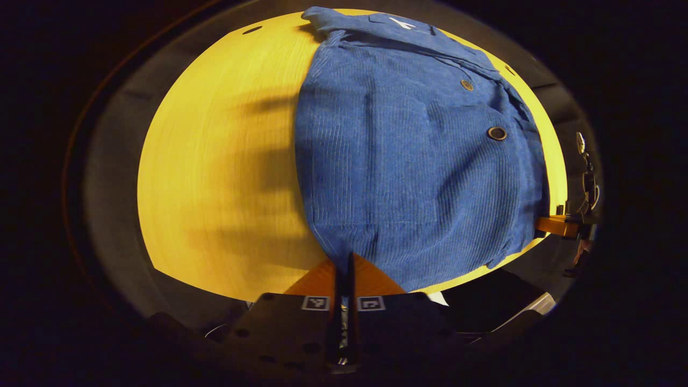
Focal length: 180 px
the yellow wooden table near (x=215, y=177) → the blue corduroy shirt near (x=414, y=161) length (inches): 7.6
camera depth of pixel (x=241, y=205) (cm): 13.8
